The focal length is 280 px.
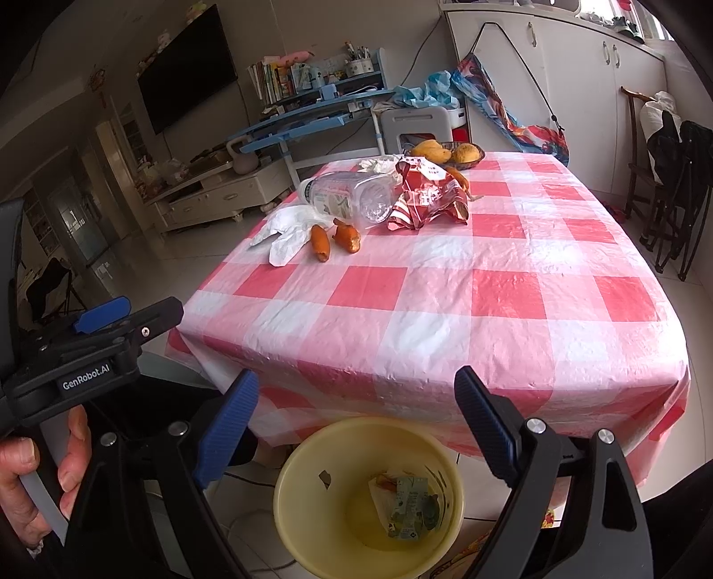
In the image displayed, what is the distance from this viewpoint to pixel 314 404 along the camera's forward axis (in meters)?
0.308

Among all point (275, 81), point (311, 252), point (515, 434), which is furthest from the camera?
point (275, 81)

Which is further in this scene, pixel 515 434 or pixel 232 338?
pixel 232 338

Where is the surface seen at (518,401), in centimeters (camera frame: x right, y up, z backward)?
(9.3, -5.9, -13.1)

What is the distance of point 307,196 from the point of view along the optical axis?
0.345 m

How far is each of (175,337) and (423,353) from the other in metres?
0.271

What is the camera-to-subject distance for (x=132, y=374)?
0.274ft

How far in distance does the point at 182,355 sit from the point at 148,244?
2806 millimetres

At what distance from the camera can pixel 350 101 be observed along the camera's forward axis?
88.5 centimetres

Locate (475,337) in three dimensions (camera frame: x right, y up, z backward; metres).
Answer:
(0.074, -0.024, -0.159)

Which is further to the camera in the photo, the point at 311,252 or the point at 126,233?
the point at 126,233

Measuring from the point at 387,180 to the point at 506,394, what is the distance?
230 mm

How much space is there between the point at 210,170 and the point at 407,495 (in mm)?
1914

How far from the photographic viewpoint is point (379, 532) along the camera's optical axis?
13.89 inches

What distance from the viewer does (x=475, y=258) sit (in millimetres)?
218

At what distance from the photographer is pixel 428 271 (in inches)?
8.60

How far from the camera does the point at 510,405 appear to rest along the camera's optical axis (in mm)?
78

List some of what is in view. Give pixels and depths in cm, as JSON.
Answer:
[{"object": "yellow bin", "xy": [370, 495], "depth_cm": 41.2}, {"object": "red wrapper", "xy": [428, 198], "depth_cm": 29.2}, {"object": "fruit bowl", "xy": [450, 154], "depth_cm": 39.8}]
